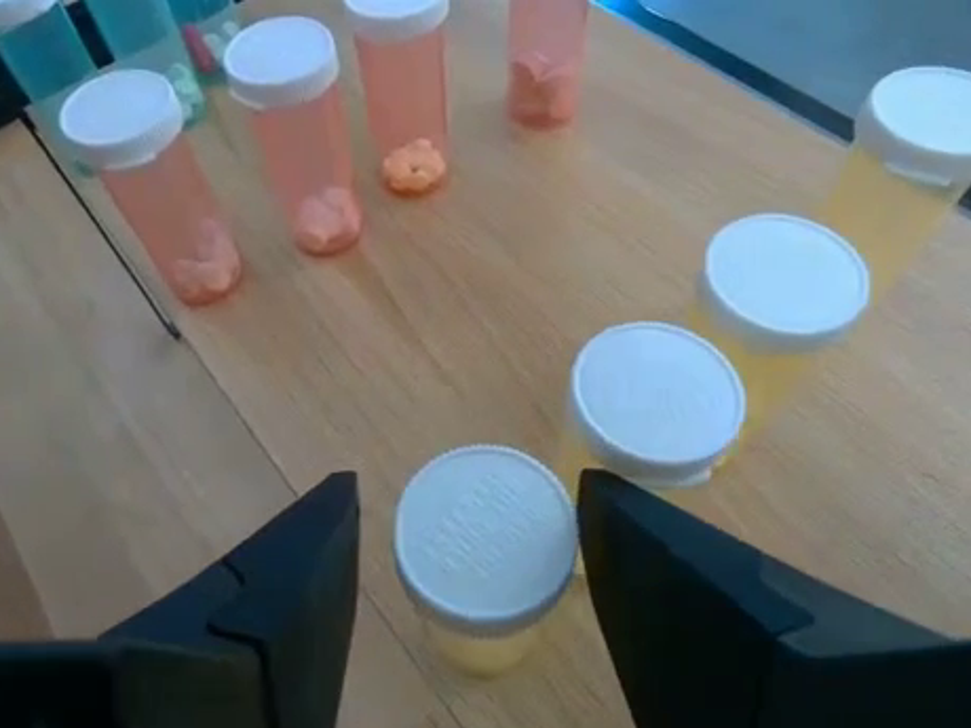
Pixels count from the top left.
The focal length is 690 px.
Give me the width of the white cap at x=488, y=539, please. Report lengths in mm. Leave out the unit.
27

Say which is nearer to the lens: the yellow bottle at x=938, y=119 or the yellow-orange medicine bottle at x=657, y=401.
yellow-orange medicine bottle

